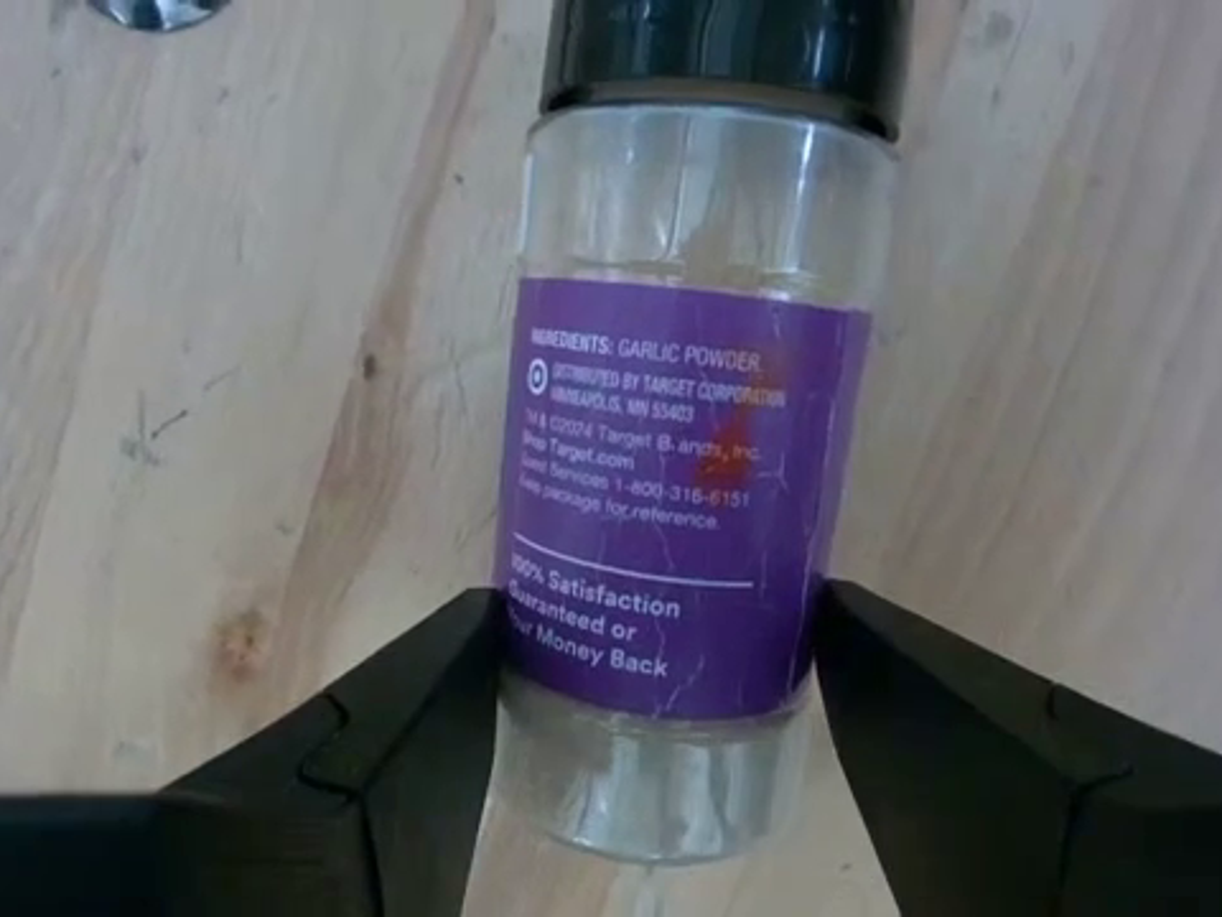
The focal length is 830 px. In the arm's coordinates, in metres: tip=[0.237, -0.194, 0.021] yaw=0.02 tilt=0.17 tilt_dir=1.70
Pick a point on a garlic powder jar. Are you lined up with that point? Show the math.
Garlic powder jar: pixel (693, 419)
Where the gripper would land: (650, 610)
Gap right in the picture ~ 0.004 m
Gap up in the picture ~ 0.027 m
Picture right, in the arm's axes = (cos(yaw), sin(yaw)) = (cos(0.02), sin(0.02)) = (1.000, 0.020)
Picture up, in the arm's axes = (-sin(yaw), cos(yaw)) = (-0.020, 1.000)
Move = gap right * picture right + gap up * picture up = 0.004 * (1.000, 0.020) + 0.027 * (-0.020, 1.000) = (0.003, 0.027) m
Target = tip + move = (0.237, -0.194) + (0.003, 0.027) = (0.240, -0.167) m
Length of the move = sqrt(0.003**2 + 0.027**2) = 0.027 m
Lined up (within 0.02 m)? 0.027 >= 0.02, so no
